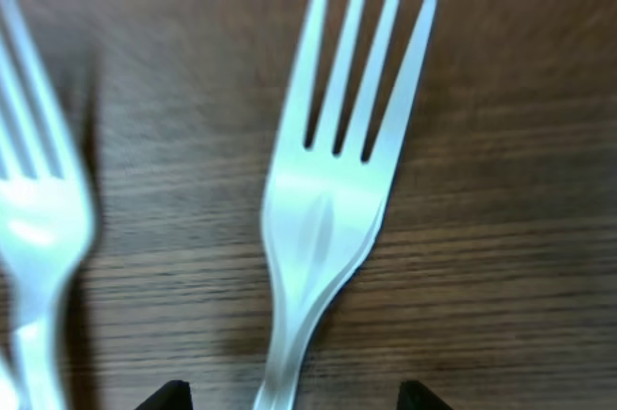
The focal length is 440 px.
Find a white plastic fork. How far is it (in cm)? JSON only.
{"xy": [326, 190], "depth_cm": 10.0}
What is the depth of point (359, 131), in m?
0.098
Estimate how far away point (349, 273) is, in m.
0.103
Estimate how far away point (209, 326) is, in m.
0.111
